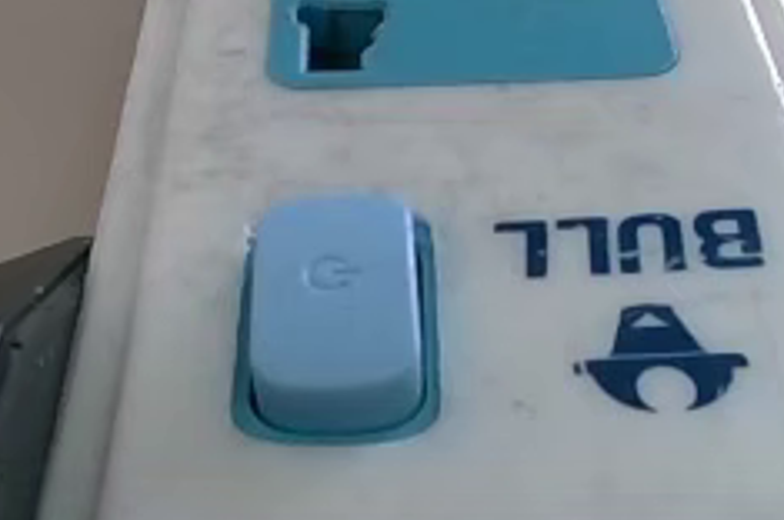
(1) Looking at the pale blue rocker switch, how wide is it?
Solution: about 1.2 cm
